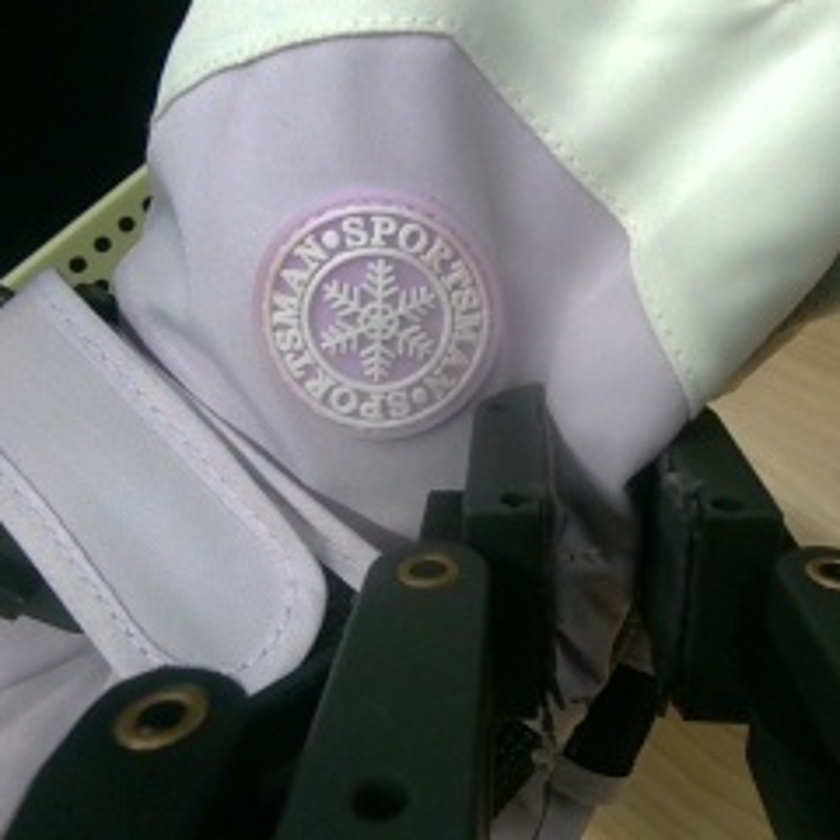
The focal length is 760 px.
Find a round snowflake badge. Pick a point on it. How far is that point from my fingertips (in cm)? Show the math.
Where the fingertips would meet: pixel (573, 463), depth ~ 11.2 cm
Round snowflake badge: pixel (376, 313), depth ~ 8.2 cm
Ahead = object depth - fingertip depth = 8.2 - 11.2 = -3.0 cm
Right of the fingertips ~ -2.4 cm
Down from the fingertips ~ -1.8 cm
Straight-line distance = sqrt(ahead**2 + right**2 + down**2) = sqrt((-3.0)**2 + (-2.4)**2 + (-1.8)**2) = 4.2 cm
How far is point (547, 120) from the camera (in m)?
0.080
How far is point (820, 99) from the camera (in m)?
0.074
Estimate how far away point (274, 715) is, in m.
0.060
